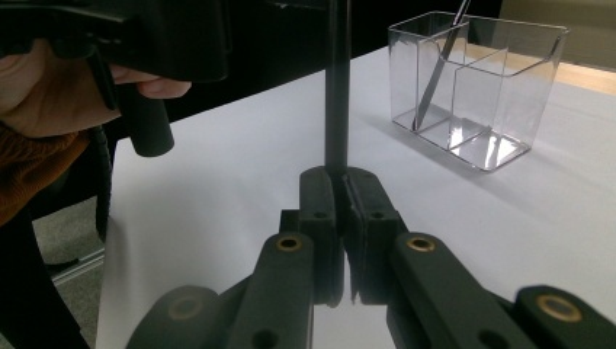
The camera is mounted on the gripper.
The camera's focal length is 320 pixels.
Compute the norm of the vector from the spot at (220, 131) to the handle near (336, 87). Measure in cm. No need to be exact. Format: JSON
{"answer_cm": 36}
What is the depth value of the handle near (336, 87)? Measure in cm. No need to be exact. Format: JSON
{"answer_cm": 8}
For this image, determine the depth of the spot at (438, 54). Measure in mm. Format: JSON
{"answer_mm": 251}
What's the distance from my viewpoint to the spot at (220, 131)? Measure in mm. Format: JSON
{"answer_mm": 413}
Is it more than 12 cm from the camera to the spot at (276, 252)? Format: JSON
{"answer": false}
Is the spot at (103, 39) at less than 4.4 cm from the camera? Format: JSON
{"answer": false}
